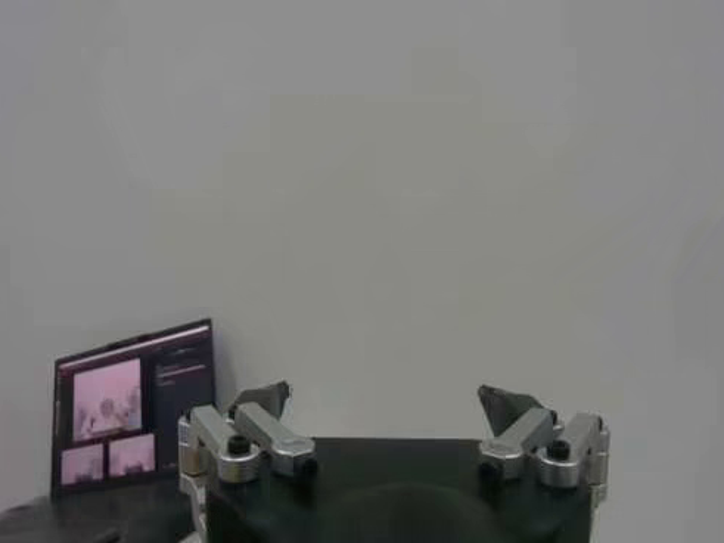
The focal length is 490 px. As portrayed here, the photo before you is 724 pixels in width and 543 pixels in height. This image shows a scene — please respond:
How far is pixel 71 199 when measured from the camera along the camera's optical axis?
41.02 inches

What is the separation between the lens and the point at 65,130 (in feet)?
3.531

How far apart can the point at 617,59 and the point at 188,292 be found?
31.60 inches

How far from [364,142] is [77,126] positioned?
2.242 feet

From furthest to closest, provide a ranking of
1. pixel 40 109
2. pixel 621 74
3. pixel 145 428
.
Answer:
pixel 40 109 > pixel 145 428 > pixel 621 74

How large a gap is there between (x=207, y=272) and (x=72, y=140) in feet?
1.582

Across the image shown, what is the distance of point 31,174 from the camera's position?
109.3 cm

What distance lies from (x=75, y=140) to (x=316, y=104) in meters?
0.579

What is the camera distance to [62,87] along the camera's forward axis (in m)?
1.096

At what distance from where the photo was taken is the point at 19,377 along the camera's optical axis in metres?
1.029

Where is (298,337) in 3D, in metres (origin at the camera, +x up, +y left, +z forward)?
(-0.109, 0.106, 0.812)

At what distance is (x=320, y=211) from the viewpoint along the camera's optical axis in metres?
0.830

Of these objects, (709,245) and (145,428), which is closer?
(709,245)

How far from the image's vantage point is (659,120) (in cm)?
66.2

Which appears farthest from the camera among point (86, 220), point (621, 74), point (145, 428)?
point (86, 220)

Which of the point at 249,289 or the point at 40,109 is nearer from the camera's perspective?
the point at 249,289

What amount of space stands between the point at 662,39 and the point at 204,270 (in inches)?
32.22

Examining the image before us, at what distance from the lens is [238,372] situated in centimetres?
84.5

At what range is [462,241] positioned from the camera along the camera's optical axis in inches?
29.00

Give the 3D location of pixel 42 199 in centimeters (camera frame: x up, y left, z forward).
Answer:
(15.8, 70.8, 107.1)

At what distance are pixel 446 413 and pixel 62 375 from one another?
0.761 metres

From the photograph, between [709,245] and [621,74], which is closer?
[709,245]

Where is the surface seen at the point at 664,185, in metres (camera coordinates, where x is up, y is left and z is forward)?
(0.117, -0.409, 0.649)
